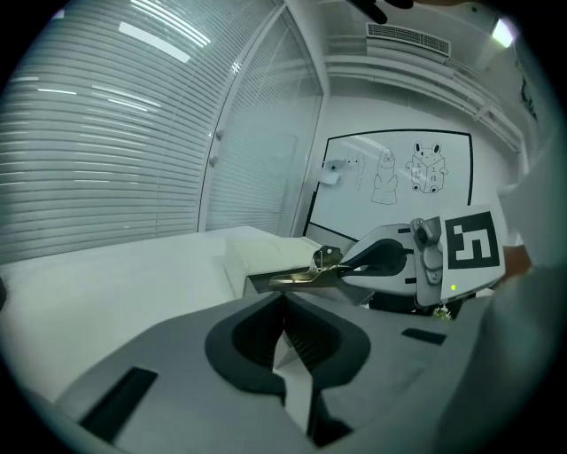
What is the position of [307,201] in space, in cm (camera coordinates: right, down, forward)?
(26.1, -27.0, 142.8)

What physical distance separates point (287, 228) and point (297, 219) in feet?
0.62

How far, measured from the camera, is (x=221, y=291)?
0.775 ft

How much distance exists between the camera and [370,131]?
86.1 centimetres

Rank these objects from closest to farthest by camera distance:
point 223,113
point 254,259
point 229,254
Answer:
point 254,259, point 229,254, point 223,113

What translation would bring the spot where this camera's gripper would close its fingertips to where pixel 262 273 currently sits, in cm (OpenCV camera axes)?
(-4.3, 2.4, 10.1)

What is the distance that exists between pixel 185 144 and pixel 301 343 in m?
0.57

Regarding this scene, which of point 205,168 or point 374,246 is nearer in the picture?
point 374,246

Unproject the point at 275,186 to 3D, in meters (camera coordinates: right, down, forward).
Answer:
(-0.058, -0.292, 0.957)

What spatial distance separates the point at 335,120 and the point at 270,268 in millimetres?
1969

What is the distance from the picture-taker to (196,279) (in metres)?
0.24

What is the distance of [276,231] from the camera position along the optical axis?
118.8 cm

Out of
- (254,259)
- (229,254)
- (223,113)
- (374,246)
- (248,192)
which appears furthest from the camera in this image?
(248,192)

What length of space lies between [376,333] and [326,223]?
1.23m

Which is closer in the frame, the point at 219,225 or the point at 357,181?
the point at 219,225

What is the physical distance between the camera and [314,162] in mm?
1401

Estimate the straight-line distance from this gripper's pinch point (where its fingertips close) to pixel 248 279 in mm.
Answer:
109

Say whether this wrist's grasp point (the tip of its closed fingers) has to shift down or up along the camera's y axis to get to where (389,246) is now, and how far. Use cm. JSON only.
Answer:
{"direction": "up", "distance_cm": 2.7}

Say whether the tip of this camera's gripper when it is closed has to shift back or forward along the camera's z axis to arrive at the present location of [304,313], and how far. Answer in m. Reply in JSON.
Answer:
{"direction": "back", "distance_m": 0.033}

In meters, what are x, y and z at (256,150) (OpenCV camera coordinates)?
(-0.149, -0.415, 0.664)

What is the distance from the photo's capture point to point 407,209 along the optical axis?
692 millimetres

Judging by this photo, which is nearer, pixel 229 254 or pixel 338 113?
pixel 229 254

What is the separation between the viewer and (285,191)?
44.01 inches

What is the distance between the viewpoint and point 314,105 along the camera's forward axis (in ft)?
3.69

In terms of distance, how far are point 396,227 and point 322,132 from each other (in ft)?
5.66

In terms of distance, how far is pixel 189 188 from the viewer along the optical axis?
0.42 metres

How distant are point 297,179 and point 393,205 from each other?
0.86m
